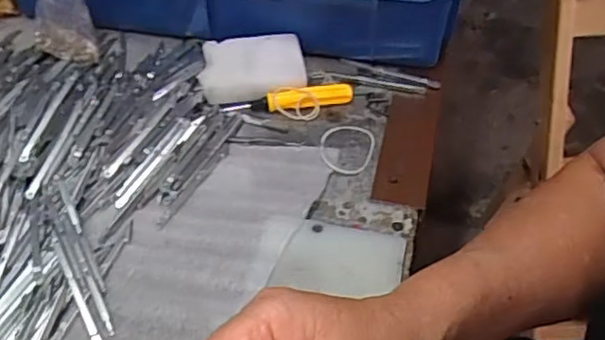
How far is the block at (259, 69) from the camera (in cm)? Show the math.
Opposite edges: (197, 76), (305, 65)
Actual size ≈ 9.2 cm
Size in pixels = √((305 − 197)² + (76 − 65)²) = 109 px
Focal length ≈ 630 px
Distance = focal length × actual size / size in pixels = 630 × 9.2 / 109 = 53.2 cm
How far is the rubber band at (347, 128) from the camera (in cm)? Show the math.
Opposite edges: (318, 149), (374, 149)
Actual size ≈ 4.3 cm
Size in pixels = 374 − 318 = 56 px
Distance = focal length × actual size / size in pixels = 630 × 4.3 / 56 = 48.4 cm
